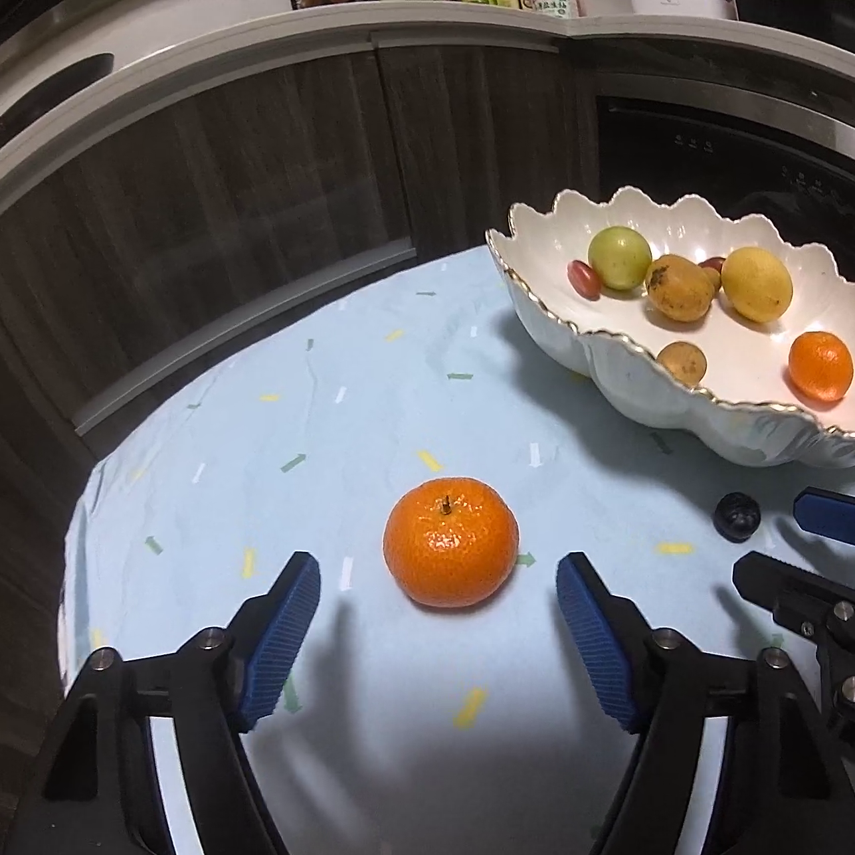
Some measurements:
From where this photo was taken, how far away is the bench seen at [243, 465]? 20.5 centimeters.
gripper aperture needed for the loose mandarin? 4.6 centimeters.
Please report the distance between the lens and the loose mandarin. 12.5 centimeters.
